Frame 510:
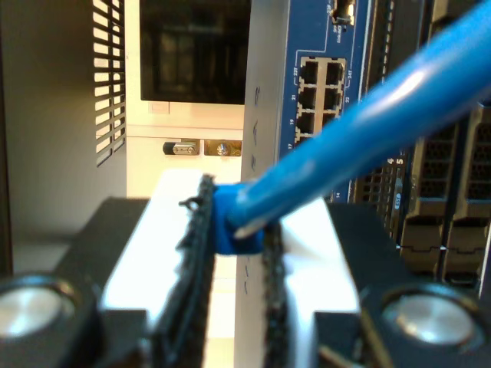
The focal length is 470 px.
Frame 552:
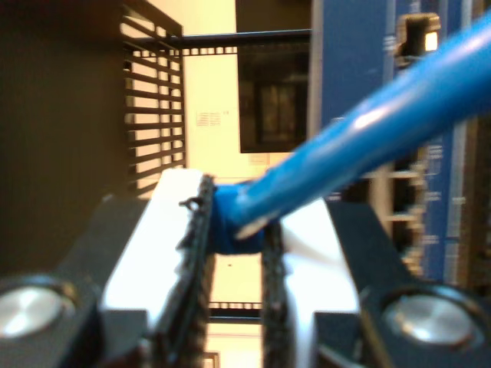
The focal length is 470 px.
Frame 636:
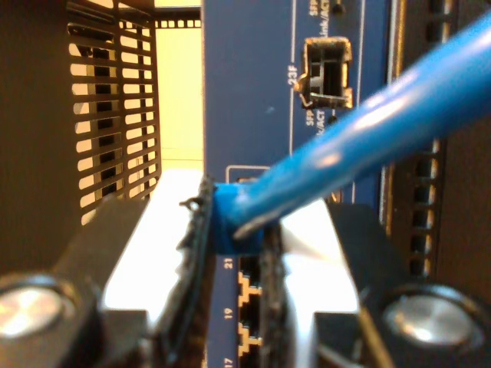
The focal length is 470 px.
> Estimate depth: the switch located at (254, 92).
112 millimeters
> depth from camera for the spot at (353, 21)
105 millimeters
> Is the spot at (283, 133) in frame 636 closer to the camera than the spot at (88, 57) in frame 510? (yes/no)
yes
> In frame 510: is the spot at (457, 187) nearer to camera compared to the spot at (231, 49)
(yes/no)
yes
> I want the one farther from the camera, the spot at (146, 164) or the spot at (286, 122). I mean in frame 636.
the spot at (146, 164)
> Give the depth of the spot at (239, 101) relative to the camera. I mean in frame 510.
2444 millimeters
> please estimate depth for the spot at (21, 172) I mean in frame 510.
277 millimeters
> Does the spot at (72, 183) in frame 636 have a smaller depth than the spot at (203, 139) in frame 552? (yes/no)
yes
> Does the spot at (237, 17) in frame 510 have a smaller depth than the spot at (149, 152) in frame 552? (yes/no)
no
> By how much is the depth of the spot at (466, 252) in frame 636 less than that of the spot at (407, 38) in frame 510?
149 millimeters
